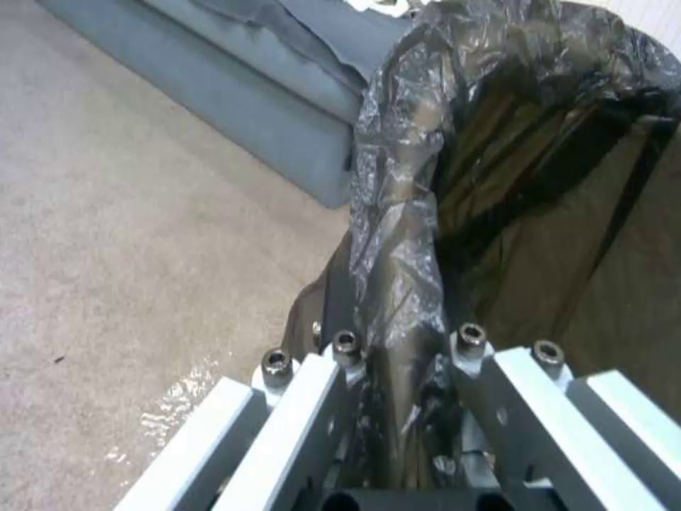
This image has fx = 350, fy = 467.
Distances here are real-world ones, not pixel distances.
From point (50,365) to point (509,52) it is 0.550 m.
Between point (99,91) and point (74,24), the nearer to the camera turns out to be point (99,91).
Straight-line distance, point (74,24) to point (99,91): 0.410 m.
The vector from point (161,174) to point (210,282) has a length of 0.284 m.
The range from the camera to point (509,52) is 0.134 m.
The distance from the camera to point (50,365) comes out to 0.435 m.
